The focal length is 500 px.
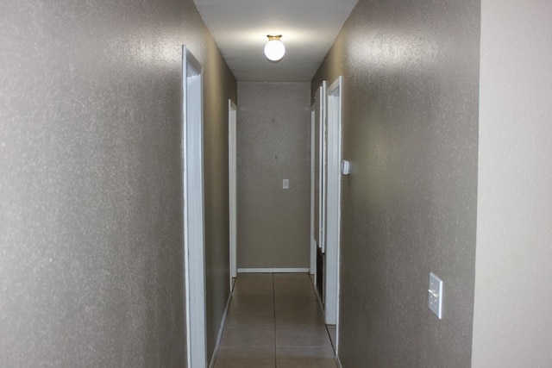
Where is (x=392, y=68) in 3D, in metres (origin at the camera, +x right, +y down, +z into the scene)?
(0.48, -0.48, 2.10)

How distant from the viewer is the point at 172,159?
7.22ft

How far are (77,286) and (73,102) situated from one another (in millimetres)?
419

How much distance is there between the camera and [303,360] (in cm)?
375

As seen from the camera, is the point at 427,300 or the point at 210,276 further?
the point at 210,276

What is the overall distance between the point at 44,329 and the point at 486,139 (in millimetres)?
1066

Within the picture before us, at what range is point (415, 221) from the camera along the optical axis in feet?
5.69

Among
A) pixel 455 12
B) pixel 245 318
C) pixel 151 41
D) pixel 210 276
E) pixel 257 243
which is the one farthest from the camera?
pixel 257 243

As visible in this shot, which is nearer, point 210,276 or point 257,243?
point 210,276

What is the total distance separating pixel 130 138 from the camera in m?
1.58

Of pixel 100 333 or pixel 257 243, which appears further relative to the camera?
pixel 257 243

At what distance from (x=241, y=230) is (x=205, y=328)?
123 inches

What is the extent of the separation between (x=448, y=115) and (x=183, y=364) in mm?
1779

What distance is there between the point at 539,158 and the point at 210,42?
108 inches

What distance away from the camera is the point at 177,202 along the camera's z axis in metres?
2.32

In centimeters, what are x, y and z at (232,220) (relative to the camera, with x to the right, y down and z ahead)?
(-48, 40, 561)

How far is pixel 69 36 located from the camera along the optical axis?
111 centimetres

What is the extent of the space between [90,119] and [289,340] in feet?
10.8

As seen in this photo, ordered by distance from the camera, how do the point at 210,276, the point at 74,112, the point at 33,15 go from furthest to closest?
the point at 210,276
the point at 74,112
the point at 33,15

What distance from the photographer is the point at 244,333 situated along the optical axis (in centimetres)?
429

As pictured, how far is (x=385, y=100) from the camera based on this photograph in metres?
2.20

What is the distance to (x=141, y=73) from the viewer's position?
5.61 ft

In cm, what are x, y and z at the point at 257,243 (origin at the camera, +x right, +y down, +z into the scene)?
(-23, 75, 634)
